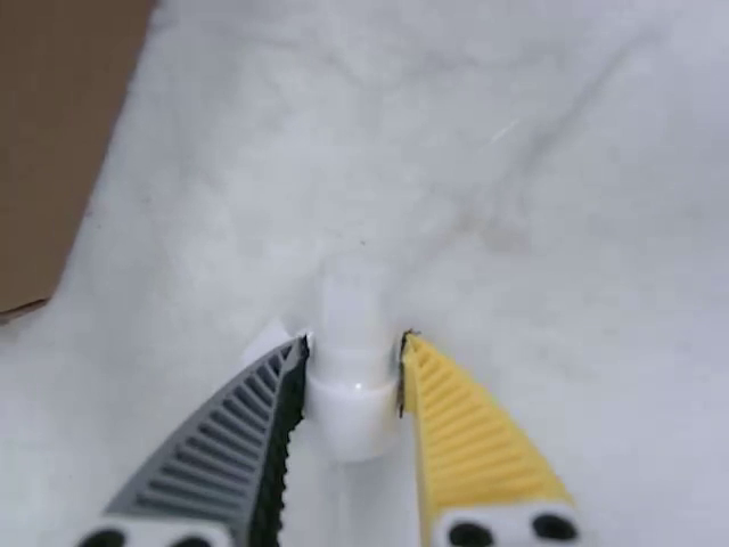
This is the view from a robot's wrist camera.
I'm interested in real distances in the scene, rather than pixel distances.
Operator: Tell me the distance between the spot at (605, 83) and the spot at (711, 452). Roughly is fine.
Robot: roughly 10 centimetres
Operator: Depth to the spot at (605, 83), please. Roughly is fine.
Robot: 13 centimetres.
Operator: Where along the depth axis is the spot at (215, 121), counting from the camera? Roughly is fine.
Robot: 15 centimetres from the camera.
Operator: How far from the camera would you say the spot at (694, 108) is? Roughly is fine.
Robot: Close to 12 centimetres.
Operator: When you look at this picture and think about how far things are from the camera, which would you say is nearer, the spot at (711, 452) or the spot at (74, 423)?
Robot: I'd say the spot at (711, 452).
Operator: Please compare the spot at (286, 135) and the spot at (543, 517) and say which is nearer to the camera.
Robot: Pretty sure it's the spot at (543, 517).
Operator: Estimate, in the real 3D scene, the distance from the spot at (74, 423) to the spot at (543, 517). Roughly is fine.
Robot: approx 16 centimetres
